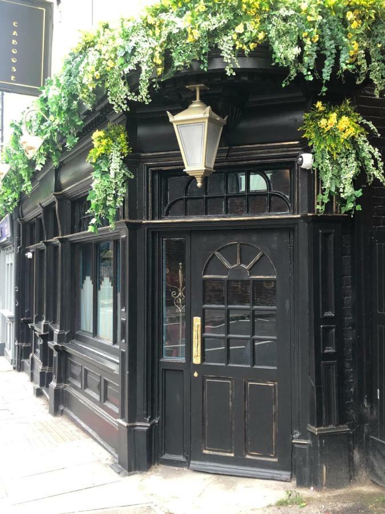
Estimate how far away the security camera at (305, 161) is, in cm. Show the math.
Endpoints: (296, 161), (313, 161)
Actual size ≈ 14.9 cm
Apparent size = 313 - 296 = 17 px
Focal length ≈ 480 px
Distance from the camera = focal length * actual size / apparent size = 480 * 14.9 / 17 = 420.7 cm
